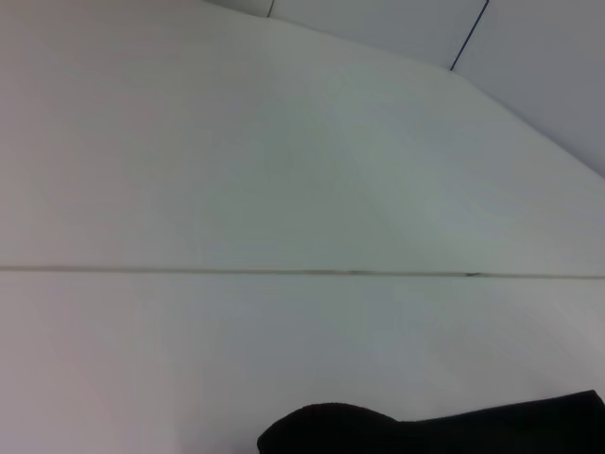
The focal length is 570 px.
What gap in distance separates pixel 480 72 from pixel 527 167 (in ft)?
1.113

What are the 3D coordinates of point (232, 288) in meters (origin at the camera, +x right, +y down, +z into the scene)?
(-0.033, 0.031, 0.297)

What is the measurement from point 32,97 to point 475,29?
2.628 ft

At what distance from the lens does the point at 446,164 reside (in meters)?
0.593

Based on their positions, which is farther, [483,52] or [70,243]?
[483,52]

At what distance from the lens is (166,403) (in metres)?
0.225

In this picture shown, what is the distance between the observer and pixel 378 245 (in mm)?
394

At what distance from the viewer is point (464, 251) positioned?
43.8 cm

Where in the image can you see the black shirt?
(435, 430)

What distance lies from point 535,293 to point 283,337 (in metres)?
0.229

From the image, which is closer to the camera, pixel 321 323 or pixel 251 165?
pixel 321 323

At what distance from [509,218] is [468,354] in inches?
9.37

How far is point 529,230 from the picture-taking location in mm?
524

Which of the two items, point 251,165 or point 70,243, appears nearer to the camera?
point 70,243

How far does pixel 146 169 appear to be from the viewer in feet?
1.187

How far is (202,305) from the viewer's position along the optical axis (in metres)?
0.278

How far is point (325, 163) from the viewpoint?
1.572 ft

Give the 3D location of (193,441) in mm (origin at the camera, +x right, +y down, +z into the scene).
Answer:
(-38, 79, 216)
